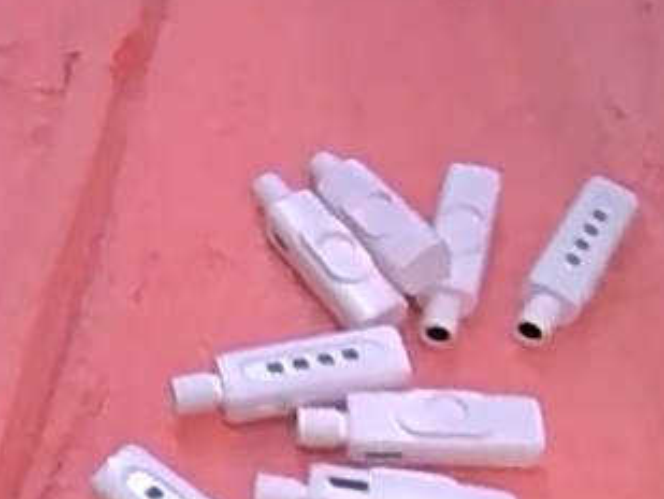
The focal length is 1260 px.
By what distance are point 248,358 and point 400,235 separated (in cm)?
5.2

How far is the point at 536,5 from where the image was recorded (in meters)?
0.417

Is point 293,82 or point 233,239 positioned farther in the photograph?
point 293,82

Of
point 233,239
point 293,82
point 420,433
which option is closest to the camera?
point 420,433

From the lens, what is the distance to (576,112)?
1.294 ft

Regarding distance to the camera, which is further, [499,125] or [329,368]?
[499,125]

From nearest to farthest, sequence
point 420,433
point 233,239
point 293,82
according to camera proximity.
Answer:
point 420,433, point 233,239, point 293,82

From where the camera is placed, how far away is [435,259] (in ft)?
1.040

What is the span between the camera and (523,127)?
39.0 centimetres

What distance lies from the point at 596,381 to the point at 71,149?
0.152 m

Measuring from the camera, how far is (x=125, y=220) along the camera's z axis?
33.4cm

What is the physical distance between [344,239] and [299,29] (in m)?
0.101

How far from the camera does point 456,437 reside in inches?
11.50

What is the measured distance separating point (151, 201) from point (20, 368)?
7.5 cm

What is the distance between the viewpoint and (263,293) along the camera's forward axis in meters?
0.330

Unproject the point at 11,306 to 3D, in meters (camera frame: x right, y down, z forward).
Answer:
(-0.077, 0.014, 0.298)

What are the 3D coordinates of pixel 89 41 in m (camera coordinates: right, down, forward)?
(-0.070, -0.060, 0.362)

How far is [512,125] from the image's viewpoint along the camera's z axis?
0.391 meters

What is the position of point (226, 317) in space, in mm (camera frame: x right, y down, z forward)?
(-27, 18, 325)

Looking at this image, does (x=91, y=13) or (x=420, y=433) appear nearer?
(x=420, y=433)

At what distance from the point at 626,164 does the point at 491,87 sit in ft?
0.155

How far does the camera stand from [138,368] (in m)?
0.308

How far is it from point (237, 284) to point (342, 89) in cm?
8.8
